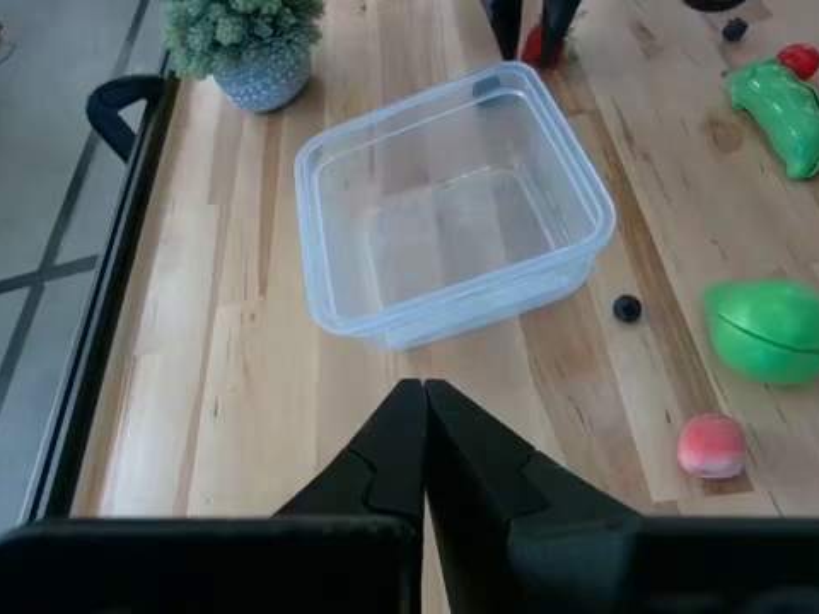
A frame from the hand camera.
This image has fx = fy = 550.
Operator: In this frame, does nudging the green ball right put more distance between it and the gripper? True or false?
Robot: True
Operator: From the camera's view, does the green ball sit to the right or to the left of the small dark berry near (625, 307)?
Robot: Right
